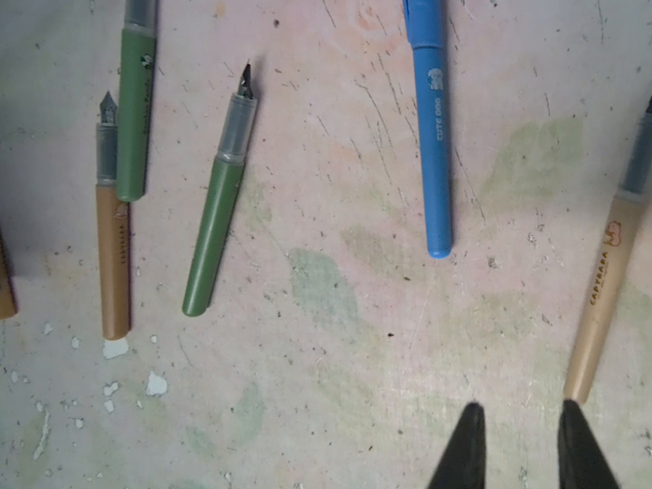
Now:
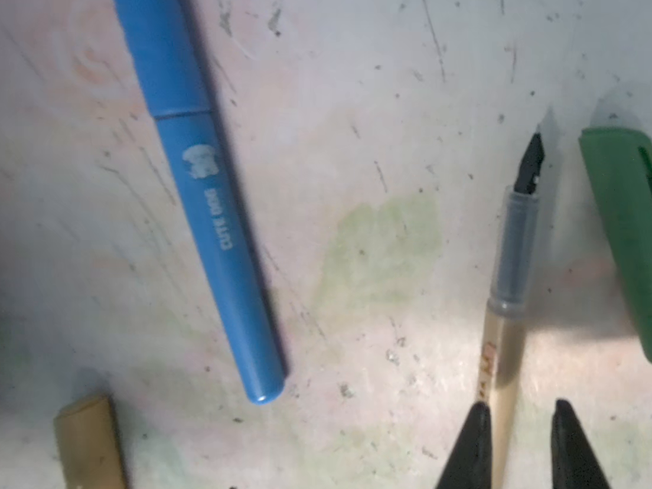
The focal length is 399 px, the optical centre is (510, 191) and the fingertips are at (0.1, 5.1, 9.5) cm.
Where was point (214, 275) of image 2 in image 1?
[426, 158]
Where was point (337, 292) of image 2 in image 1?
[500, 185]
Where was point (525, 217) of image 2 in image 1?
out of view
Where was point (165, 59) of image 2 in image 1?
[430, 11]
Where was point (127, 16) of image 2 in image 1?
out of view
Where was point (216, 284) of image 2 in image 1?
[425, 165]
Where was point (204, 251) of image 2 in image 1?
[423, 141]
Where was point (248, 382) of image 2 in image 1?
[431, 241]
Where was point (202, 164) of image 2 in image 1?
[436, 81]
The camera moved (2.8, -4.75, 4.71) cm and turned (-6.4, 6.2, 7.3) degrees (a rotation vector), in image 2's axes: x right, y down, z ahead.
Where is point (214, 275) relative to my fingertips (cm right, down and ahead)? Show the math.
In image 1: (426, 158)
Lens distortion: small
Corrected for the turn = (426, 158) rotated by (6.4, -6.2, -7.3) degrees = (372, 125)
Shift in x = 372 − 214 = 158 px
Pixels from centre = 372 − 510 = -138 px
Depth = (focal length × move right − pixels from centre × move ahead) / shift = (399 × 2.8 − (-138) × 4.71) / 158 = (1117.2 − (-649.98)) / 158 = 1767.18 / 158 = 11.2 cm
Right of the camera ≈ -8.4 cm
Down from the camera ≈ 2.2 cm
Offset = (right, down, depth) − fingertips = (-8.4, 2.2, 11.2) − (0.1, 5.1, 9.5) = (-8.5, -2.9, 1.7) cm
If I closed now, would that point be between the fingertips? no
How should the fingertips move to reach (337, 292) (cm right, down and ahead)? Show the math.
In image 1: (500, 185)
Lens distortion: small
Corrected for the turn = (500, 185) rotated by (6.4, -6.2, -7.3) degrees = (453, 144)
Shift in y = 144 − 292 = -148 px
Pixels from centre = 144 − 191 = -47 px
Depth = (focal length × move down − pixels from centre × move ahead) / shift = (399 × (-4.75) − (-47) × 4.71) / (-148) = (-1895.25 − (-221.37)) / (-148) = -1673.88 / (-148) = 11.3 cm
Right of the camera ≈ -5.0 cm
Down from the camera ≈ 2.7 cm
Offset = (right, down, depth) − fingertips = (-5.0, 2.7, 11.3) − (0.1, 5.1, 9.5) = (-5.1, -2.4, 1.8) cm
If I closed now, would that point be between the fingertips? no
